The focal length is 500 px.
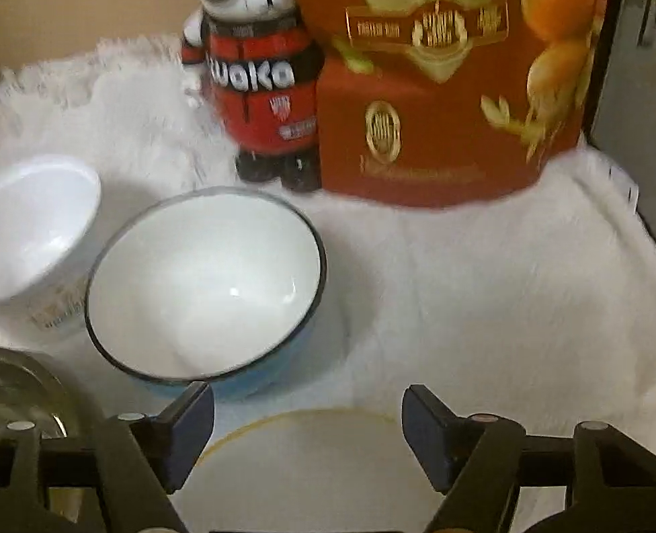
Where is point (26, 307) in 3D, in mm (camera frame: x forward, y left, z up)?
(279, 195, -26)

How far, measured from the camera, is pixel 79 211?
0.372 m

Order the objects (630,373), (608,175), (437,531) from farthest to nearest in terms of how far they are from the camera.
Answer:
(608,175), (630,373), (437,531)

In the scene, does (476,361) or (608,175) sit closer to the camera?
(476,361)

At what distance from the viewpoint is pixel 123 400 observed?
29.2 centimetres

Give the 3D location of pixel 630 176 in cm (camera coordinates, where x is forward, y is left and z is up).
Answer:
(35.3, -25.0, 7.5)

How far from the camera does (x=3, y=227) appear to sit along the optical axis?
0.354m

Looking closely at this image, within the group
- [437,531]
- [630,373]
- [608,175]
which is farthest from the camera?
[608,175]

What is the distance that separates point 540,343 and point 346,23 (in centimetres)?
24.5

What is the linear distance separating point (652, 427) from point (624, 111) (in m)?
0.256

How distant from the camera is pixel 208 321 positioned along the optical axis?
334 millimetres

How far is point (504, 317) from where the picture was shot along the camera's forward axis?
32.5 centimetres

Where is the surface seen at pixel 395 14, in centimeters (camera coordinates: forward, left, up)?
(27.5, -4.2, 15.4)

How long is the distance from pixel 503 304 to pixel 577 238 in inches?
3.96

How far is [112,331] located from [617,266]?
36.0 centimetres

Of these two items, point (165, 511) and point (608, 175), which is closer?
point (165, 511)

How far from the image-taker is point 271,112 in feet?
1.133

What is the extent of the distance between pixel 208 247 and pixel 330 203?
123 mm

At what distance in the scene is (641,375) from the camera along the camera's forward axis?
281 mm

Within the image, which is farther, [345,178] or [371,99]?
[345,178]

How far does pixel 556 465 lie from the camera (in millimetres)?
79

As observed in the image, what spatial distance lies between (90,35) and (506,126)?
0.385 metres

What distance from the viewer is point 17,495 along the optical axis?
55 millimetres
